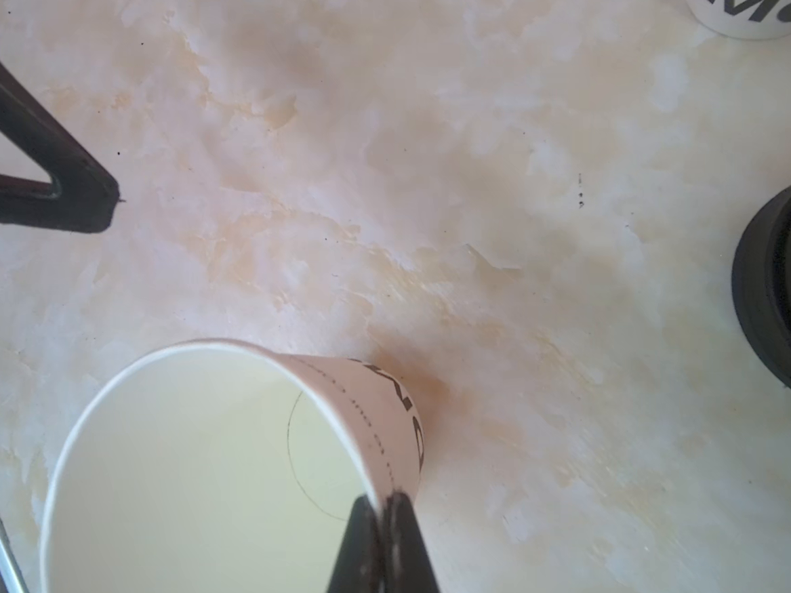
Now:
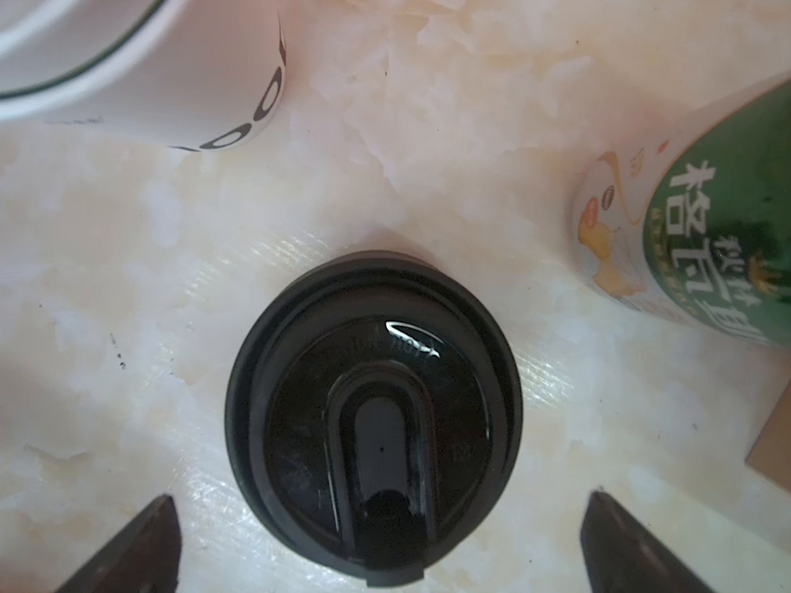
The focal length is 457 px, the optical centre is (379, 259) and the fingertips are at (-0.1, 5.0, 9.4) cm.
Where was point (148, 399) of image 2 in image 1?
[596, 242]
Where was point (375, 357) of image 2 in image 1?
out of view
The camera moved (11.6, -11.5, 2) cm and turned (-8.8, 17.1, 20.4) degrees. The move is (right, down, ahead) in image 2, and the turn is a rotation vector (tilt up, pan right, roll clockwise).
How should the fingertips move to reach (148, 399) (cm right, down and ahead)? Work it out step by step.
Same point in image 1: (596, 242)
Lens distortion: small
Without the rotation = (596, 242) rotated by (8.8, -17.1, -20.4) degrees = (422, 128)
Disparity in x = 422 - 148 = 274 px
Pixels from centre = 422 - 379 = 43 px
Depth = (focal length * move right - pixels from centre * move ahead) / disparity = (457 * 11.6 - 43 * 2) / 274 = (5301.2 - 86) / 274 = 5215.2 / 274 = 19.0 cm
Right of the camera ≈ -9.6 cm
Down from the camera ≈ 5.5 cm
From the fingertips = (right, down, depth) - fingertips = (-9.6, 5.5, 19.0) - (-0.1, 5.0, 9.4) = (-9.5, 0.5, 9.6) cm
Between the fingers? no
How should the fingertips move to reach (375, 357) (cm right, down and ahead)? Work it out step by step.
Same point in image 1: out of view, so can't triangulate
Depth by eye ≈ 12.8 cm
Right of the camera = (x - centre x) * depth / focal length = (375 - 379) * 12.8 / 457 = -0.1 cm
Down from the camera = (y - centre y) * depth / focal length = (357 - 259) * 12.8 / 457 = 2.7 cm
From the fingertips = (right, down, depth) - fingertips = (-0.1, 2.7, 12.8) - (-0.1, 5.0, 9.4) = (0.0, -2.3, 3.4) cm
Between the fingers? no
